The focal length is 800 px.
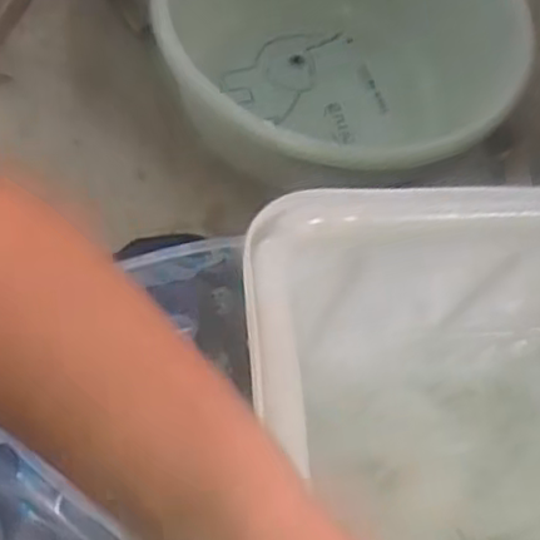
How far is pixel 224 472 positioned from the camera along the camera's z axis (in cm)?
23.7

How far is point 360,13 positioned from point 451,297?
0.70 meters

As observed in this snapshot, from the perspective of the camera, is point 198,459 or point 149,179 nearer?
point 198,459

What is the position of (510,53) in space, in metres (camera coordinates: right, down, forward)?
(0.325, -0.301, 1.214)

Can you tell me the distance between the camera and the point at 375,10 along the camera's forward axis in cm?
123.3

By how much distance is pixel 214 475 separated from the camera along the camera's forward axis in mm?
236

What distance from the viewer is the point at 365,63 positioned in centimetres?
123.7

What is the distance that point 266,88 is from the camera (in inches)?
47.97

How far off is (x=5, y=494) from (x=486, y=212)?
0.36 m

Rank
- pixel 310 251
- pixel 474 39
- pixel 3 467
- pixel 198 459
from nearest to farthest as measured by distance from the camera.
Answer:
pixel 198 459 < pixel 3 467 < pixel 310 251 < pixel 474 39

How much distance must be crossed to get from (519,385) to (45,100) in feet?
2.55

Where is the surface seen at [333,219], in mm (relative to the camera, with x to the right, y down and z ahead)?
(38, -32, 537)

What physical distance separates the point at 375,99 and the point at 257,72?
0.18 m

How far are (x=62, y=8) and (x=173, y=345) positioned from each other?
1128 mm

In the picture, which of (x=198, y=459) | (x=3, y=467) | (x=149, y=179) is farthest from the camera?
(x=149, y=179)

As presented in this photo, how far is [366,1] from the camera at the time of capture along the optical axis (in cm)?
122.9

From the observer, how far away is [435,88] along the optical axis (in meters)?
1.23

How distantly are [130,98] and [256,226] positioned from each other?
0.65 meters

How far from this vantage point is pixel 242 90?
1.20m

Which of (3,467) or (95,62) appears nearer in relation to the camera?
(3,467)

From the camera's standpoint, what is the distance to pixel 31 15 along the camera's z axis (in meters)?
1.23

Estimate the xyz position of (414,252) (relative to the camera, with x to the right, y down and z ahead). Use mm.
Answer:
(95, -12, 583)

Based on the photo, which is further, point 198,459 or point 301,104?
point 301,104
